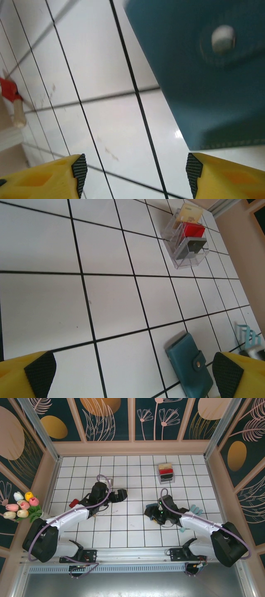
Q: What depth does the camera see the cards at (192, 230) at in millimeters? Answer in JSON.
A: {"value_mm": 379}
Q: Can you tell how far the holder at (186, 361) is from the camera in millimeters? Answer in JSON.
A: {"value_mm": 285}
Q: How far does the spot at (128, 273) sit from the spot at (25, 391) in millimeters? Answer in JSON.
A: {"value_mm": 246}
